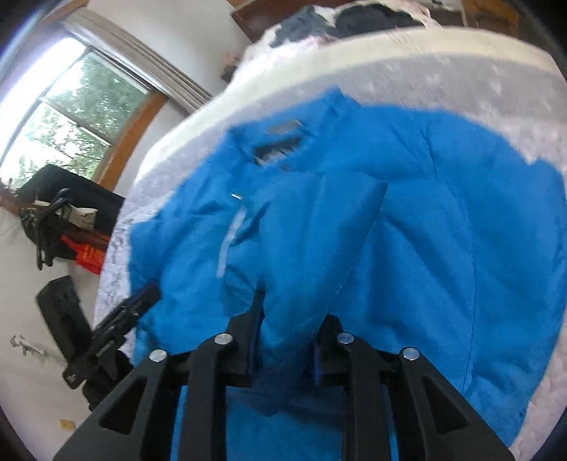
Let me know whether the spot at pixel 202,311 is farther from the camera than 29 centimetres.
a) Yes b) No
b
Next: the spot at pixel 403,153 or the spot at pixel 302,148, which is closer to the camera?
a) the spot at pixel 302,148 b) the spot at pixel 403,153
b
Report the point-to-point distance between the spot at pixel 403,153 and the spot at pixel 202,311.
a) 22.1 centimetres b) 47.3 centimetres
a
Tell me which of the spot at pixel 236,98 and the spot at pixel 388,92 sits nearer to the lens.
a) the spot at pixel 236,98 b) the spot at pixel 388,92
b
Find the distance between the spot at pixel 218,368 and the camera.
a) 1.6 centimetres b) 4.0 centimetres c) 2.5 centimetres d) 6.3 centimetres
d
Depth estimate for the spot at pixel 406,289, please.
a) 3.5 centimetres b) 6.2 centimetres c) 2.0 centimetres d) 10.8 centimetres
d
